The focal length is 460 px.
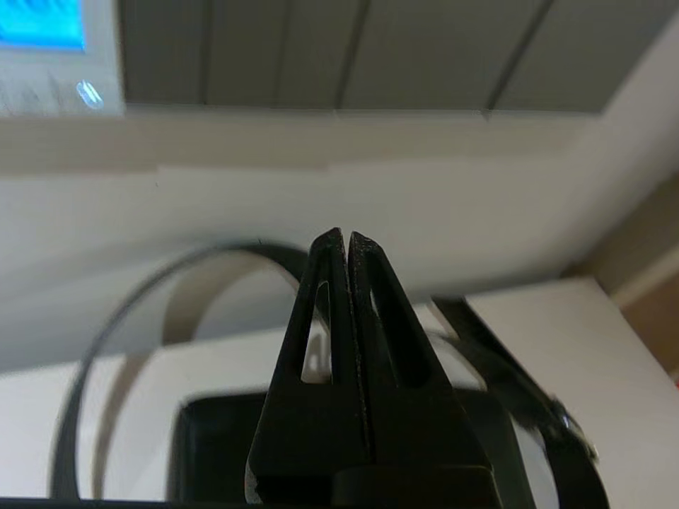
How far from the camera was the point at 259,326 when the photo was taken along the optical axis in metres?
0.350

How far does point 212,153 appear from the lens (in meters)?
0.215

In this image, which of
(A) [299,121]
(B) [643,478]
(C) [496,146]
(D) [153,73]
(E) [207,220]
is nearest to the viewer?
(D) [153,73]

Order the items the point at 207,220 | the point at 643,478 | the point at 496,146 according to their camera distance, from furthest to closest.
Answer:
the point at 643,478 > the point at 496,146 > the point at 207,220

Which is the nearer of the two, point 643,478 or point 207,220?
point 207,220

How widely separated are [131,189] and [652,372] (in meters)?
0.430

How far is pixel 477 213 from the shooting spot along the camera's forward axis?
34.2cm

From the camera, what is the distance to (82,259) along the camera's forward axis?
0.239 meters

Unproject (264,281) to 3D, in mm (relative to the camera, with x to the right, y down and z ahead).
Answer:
(-52, 18, 312)

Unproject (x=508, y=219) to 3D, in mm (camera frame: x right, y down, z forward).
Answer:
(128, -27, 363)

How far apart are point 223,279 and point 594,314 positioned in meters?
0.333

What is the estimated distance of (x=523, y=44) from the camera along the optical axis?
0.211 metres

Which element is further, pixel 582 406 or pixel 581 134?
pixel 582 406

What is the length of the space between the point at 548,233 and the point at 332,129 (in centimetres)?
25.7

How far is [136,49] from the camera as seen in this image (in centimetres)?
15.2

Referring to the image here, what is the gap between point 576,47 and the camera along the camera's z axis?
223 mm

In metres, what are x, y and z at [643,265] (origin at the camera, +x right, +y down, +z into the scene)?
(0.258, 0.010, 0.407)

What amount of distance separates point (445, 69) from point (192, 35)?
109 mm

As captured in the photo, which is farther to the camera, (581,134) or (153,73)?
(581,134)

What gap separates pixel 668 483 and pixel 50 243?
1.430ft

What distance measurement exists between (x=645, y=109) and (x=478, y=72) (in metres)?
0.163

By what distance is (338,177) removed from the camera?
26.0 cm

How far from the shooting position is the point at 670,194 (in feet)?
1.240
